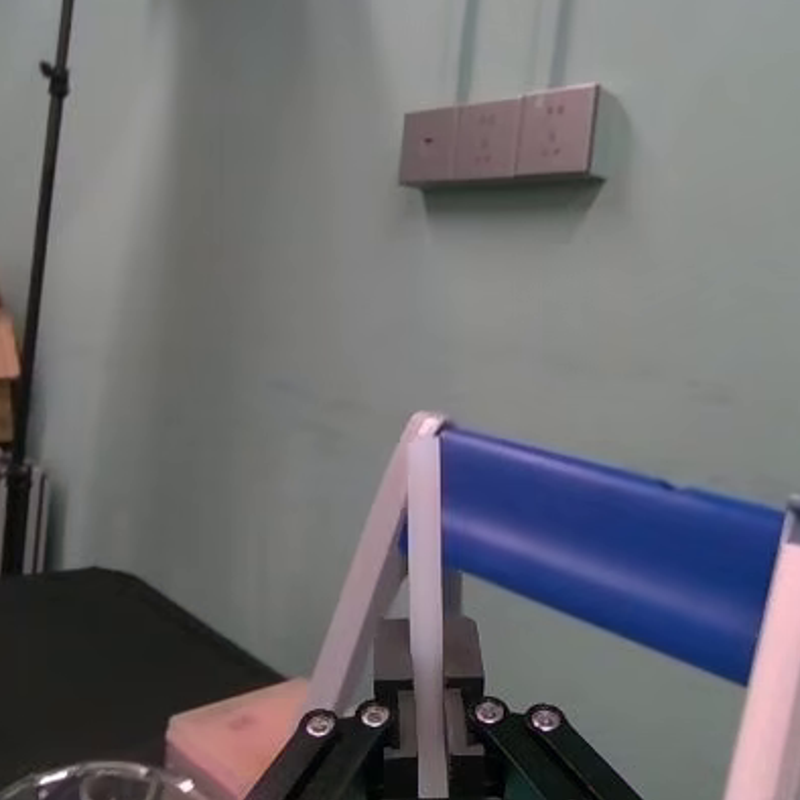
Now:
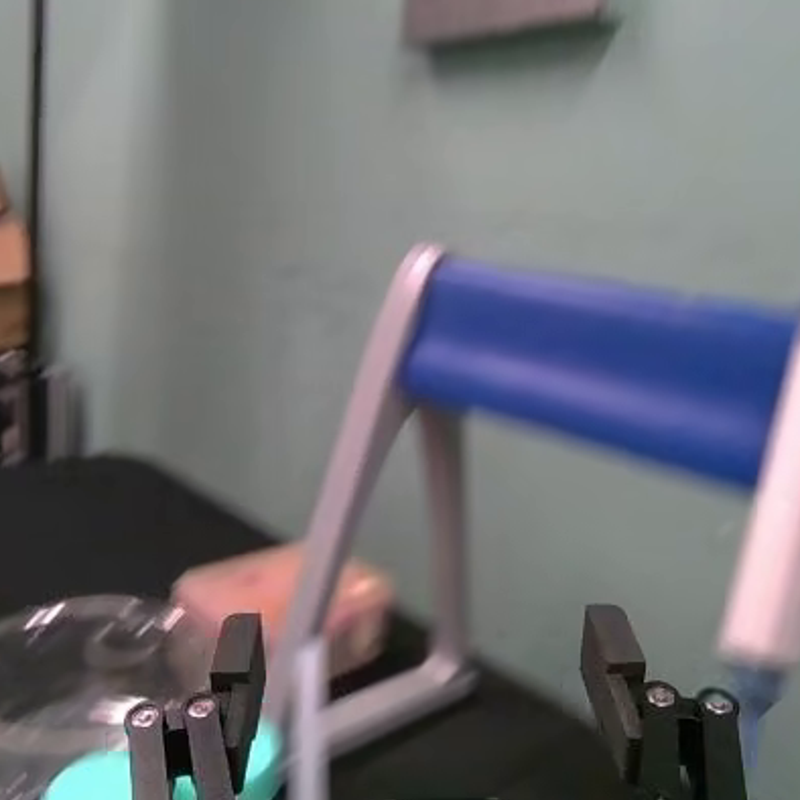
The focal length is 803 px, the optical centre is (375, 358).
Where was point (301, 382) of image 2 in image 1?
[287, 498]
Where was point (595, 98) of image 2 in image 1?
[582, 248]
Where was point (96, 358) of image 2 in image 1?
[78, 458]
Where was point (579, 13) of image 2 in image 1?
[568, 171]
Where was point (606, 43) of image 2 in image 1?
[592, 197]
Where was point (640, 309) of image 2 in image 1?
[635, 496]
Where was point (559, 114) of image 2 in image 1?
[547, 260]
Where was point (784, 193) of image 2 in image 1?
[759, 350]
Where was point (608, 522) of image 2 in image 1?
[591, 659]
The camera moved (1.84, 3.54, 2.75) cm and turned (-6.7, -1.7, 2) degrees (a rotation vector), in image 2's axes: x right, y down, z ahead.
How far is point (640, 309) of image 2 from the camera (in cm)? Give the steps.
Same point in image 1: (635, 496)
Lens distortion: small
Corrected for the turn = (635, 496) rotated by (6.7, 1.7, -2) degrees = (661, 392)
Parallax in y = 392 - 309 = 83 px
Pixels from centre = 392 - 358 = 34 px
Depth = (focal length × move down - pixels from centre × move ahead) / parallax = (803 × 3.54 - 34 × 2.75) / 83 = (2842.62 - 93.5) / 83 = 2749.12 / 83 = 33.1 cm
